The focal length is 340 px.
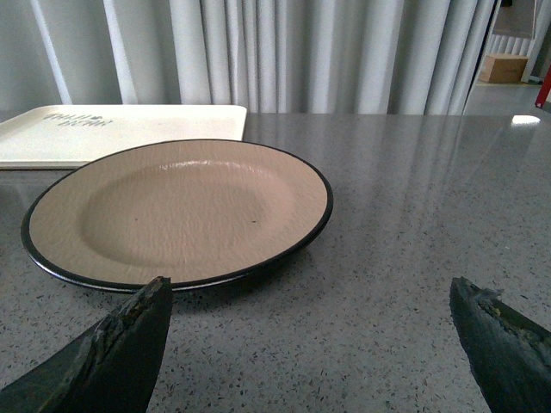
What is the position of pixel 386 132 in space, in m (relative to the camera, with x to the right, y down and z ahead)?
(0.187, -0.132, 0.581)

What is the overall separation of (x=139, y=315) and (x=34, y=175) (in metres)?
0.42

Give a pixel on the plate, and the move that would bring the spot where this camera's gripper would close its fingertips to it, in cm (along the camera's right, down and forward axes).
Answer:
(173,207), offset (-9.6, -2.5, 19.6)

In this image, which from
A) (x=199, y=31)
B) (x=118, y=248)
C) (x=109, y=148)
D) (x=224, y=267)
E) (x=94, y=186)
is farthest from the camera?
(x=199, y=31)

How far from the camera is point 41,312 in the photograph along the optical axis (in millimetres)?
222

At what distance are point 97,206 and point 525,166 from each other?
0.51 m

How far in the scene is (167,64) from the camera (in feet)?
2.12

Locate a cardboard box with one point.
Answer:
(504, 68)

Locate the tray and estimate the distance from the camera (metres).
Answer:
(113, 132), 0.541 metres

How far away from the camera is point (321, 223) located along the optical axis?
0.23 m

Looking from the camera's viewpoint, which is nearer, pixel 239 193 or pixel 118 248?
pixel 118 248

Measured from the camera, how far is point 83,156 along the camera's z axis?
0.46m

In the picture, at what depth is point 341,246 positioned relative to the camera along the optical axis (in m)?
0.29

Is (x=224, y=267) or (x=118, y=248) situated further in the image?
(x=118, y=248)

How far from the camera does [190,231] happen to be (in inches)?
10.57

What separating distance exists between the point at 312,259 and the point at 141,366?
0.20 meters

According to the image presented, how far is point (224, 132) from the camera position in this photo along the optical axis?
0.55m

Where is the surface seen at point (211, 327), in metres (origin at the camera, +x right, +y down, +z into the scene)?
(-0.040, 0.073, 0.213)

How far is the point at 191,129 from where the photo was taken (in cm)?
55.8

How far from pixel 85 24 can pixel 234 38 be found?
27.9 centimetres
